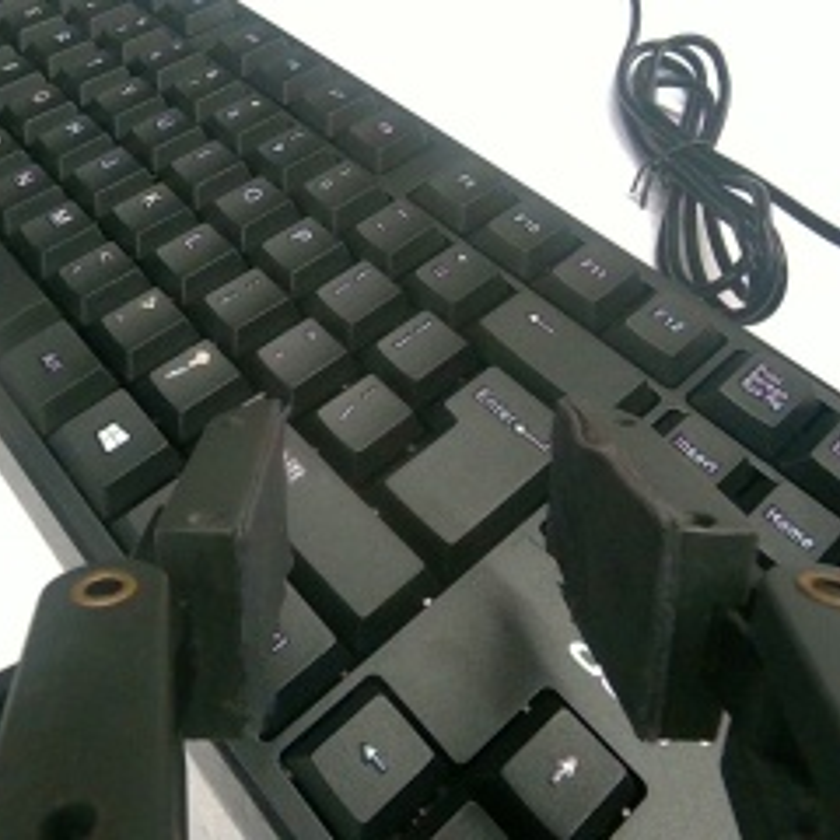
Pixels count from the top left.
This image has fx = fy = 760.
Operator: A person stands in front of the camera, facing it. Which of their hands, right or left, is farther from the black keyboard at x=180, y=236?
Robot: left
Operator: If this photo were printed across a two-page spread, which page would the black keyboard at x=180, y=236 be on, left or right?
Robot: left
